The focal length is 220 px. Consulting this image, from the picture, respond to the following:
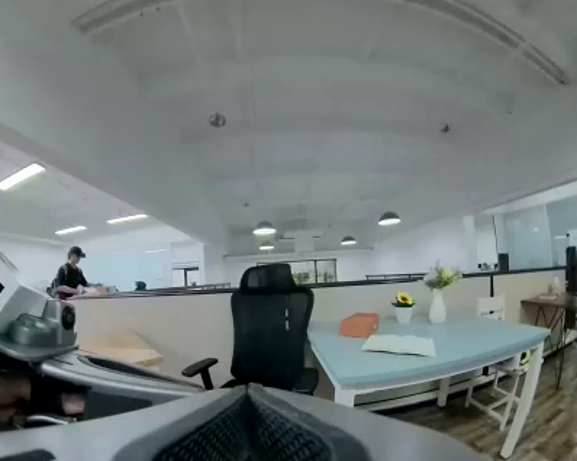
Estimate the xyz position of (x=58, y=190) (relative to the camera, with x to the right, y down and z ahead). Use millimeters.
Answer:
(-4634, -1131, 3144)

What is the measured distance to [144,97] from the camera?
2.303 metres

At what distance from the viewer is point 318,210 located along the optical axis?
636.7cm

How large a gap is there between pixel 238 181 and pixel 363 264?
14.804 ft

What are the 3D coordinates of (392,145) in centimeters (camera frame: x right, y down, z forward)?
(205.3, -171.2, 428.0)

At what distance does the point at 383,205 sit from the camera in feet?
20.960

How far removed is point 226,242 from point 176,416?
6590 millimetres

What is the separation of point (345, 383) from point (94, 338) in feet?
5.713

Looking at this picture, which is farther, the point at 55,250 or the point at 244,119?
the point at 55,250

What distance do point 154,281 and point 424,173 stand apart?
7233 mm

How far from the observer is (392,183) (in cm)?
559.9

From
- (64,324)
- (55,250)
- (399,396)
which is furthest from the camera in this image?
(55,250)

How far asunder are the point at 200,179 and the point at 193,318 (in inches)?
146.49

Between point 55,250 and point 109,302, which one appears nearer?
point 109,302

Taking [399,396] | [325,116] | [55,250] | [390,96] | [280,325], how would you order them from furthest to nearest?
1. [55,250]
2. [325,116]
3. [390,96]
4. [399,396]
5. [280,325]

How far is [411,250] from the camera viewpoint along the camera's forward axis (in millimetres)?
5763

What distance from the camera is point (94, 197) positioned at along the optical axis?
3771 millimetres

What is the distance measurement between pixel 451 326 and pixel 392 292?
47.6 centimetres

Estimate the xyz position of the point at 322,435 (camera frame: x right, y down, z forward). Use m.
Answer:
(0.014, 0.066, 0.053)

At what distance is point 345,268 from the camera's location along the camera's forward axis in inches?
269.78

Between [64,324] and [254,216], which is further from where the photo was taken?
[254,216]

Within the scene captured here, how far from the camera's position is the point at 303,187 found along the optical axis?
5.411 metres

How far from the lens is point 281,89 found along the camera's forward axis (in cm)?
292.2
